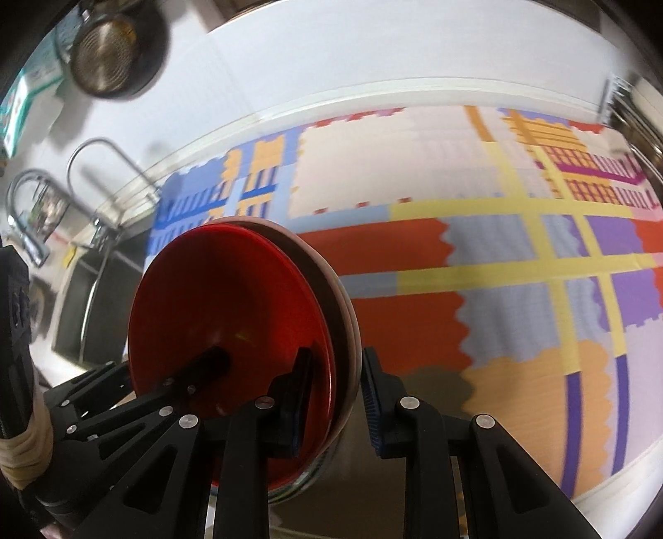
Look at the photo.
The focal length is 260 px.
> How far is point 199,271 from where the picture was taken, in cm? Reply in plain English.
Close to 13.2 cm.
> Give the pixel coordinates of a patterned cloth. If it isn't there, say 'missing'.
518,265
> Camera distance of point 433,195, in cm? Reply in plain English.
About 26.6 cm from the camera.
